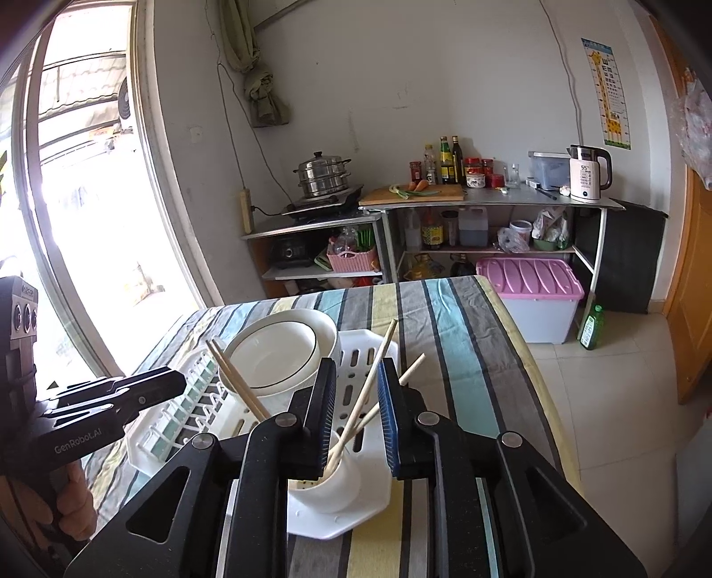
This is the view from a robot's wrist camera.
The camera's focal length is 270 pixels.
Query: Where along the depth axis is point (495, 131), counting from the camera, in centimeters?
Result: 108.6 cm
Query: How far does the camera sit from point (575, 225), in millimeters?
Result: 1098 mm
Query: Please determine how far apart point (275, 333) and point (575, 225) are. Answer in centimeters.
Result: 157.7 cm
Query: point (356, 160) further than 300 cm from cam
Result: no
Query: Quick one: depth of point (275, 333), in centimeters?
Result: 35.7 cm
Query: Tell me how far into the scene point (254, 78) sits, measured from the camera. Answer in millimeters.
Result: 1134 mm
